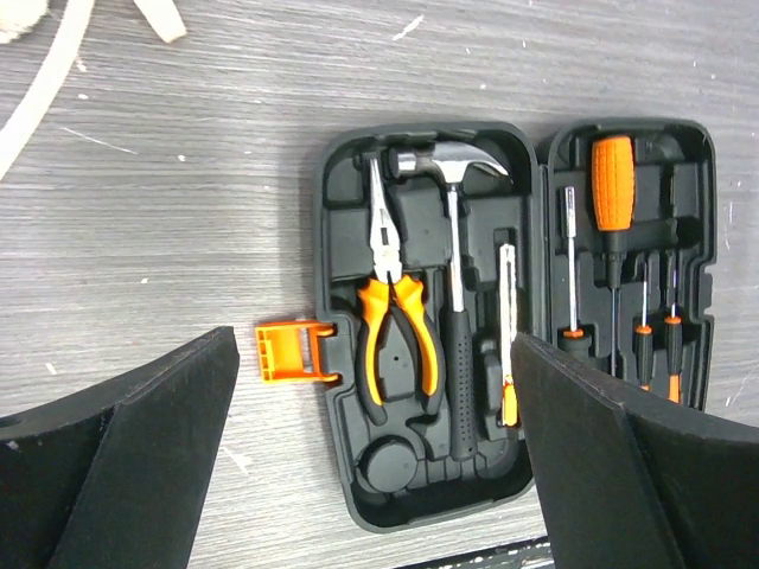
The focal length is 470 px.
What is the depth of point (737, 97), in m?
0.375
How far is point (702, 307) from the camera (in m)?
0.347
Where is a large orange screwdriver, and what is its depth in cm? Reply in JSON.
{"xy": [612, 153], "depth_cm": 31.0}
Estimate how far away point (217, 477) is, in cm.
29.2
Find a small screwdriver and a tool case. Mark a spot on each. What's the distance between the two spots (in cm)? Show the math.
Small screwdriver: pixel (573, 340), depth ≈ 32.2 cm
Tool case: pixel (401, 479), depth ≈ 30.8 cm
Offset across the image ≈ 15.0 cm
Depth offset = 32.2 − 30.8 = 1.4 cm
Distance = √(offset across the image² + depth offset²) = √(15.0² + 1.4²) = 15.1 cm
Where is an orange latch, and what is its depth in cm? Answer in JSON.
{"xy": [282, 343], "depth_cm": 28.7}
